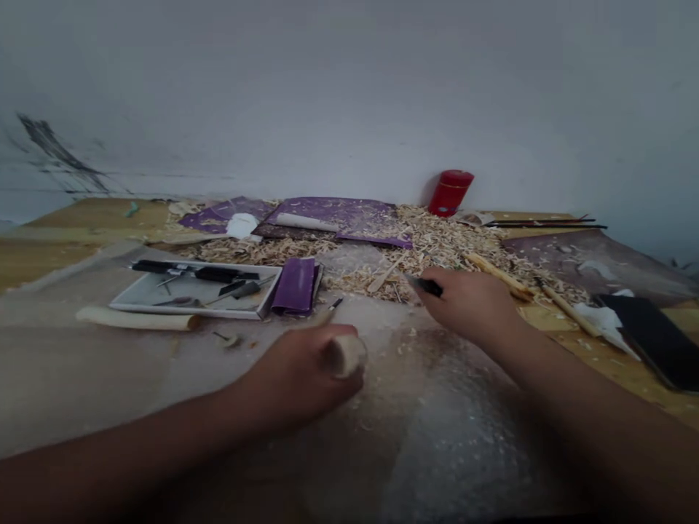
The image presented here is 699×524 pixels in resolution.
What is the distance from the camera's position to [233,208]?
0.522 m

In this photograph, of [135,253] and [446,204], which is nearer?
[135,253]

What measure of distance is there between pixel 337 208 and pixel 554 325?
472 mm

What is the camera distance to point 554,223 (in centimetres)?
50.2

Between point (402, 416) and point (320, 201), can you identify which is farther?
point (320, 201)

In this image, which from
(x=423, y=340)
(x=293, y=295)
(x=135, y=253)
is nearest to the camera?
(x=423, y=340)

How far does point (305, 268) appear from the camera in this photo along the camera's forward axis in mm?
340

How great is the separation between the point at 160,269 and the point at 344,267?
25.7 cm

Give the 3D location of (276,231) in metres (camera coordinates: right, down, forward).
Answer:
(-0.130, -0.073, 0.423)

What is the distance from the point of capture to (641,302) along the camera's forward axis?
313mm

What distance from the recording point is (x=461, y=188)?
0.470 m

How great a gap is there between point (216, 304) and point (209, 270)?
0.074 meters

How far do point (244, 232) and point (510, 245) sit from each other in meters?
0.511

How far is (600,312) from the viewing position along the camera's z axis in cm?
28.7

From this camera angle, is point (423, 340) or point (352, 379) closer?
point (352, 379)

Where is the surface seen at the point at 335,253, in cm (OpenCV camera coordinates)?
(-2.2, -1.8, 39.5)

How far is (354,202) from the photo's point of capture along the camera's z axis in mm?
554

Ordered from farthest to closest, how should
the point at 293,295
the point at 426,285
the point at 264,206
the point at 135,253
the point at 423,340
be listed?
1. the point at 264,206
2. the point at 135,253
3. the point at 293,295
4. the point at 423,340
5. the point at 426,285

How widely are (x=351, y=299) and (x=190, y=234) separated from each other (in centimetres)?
35.7

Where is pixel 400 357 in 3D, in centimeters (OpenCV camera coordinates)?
(5.7, 14.1, 25.3)

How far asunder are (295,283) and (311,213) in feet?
0.827

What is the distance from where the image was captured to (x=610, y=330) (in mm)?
272

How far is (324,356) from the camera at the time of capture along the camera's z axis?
16.1 cm
